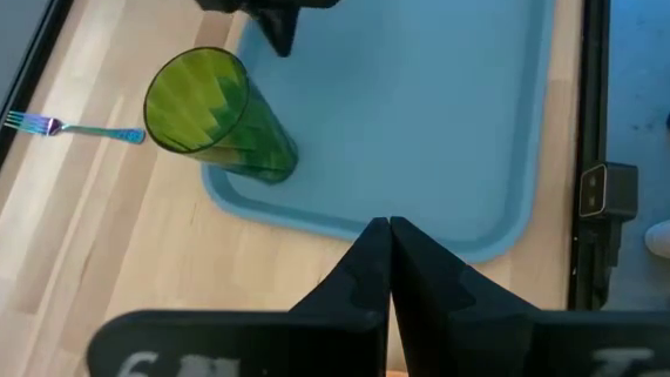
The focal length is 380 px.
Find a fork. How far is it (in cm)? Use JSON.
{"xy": [33, 123], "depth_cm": 52.3}
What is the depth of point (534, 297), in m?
0.35
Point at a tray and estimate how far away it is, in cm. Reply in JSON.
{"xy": [404, 93], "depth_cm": 43.8}
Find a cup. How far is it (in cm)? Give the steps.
Location: (210, 120)
Endpoints: (210, 162), (243, 65)
Size in the image = sqrt((243 - 210)^2 + (162 - 65)^2) = 102 px
Actual size: about 8.1 cm
Depth = focal length * actual size / size in the image = 380 * 8.1 / 102 = 30.2 cm
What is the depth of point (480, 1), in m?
0.45
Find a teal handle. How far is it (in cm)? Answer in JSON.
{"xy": [129, 135], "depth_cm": 49.0}
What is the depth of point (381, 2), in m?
0.48
